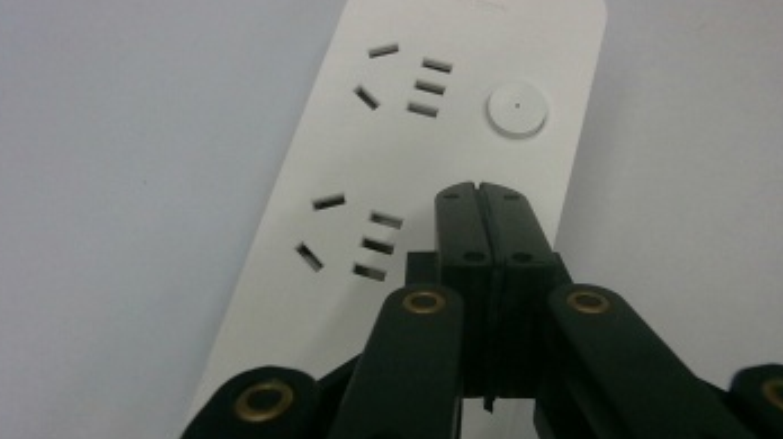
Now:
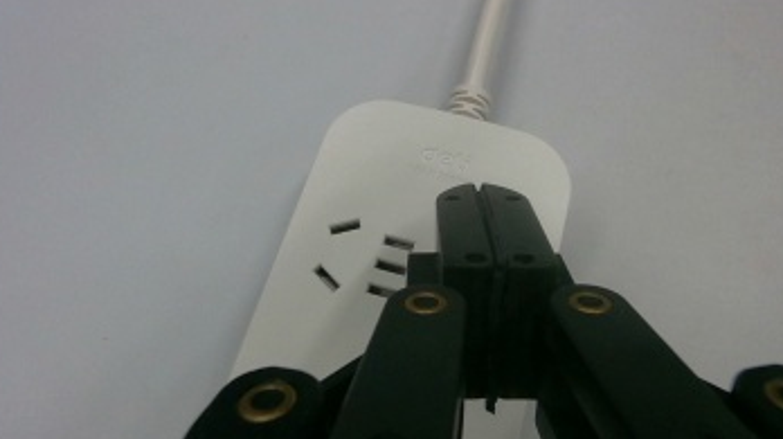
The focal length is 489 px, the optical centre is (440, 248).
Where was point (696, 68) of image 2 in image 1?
out of view
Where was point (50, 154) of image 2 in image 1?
[80, 10]
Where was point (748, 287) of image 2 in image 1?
[777, 139]
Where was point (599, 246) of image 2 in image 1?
[629, 100]
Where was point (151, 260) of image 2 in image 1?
[186, 111]
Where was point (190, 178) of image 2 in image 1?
[220, 34]
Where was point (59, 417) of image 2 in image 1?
[106, 253]
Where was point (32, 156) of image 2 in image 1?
[62, 12]
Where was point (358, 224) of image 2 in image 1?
[396, 49]
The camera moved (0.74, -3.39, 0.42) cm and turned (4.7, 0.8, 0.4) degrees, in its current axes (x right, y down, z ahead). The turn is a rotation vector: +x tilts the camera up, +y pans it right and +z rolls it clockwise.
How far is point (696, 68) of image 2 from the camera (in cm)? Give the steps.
In image 1: out of view, so can't triangulate
Estimated depth ≈ 17.6 cm
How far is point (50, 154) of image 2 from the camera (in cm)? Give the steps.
In image 1: (80, 10)
Lens distortion: small
With the camera's turn undone = (80, 10) rotated by (-4.7, -0.8, -0.4) degrees = (81, 58)
Parallax in y = 58 - 154 = -96 px
Pixels from centre = 58 - 248 = -190 px
Depth = (focal length · move down - pixels from centre · move ahead) / parallax = (489 · (-3.39) - (-190) · 0.42) / (-96) = (-1657.71 - (-79.8)) / (-96) = -1577.91 / (-96) = 16.4 cm
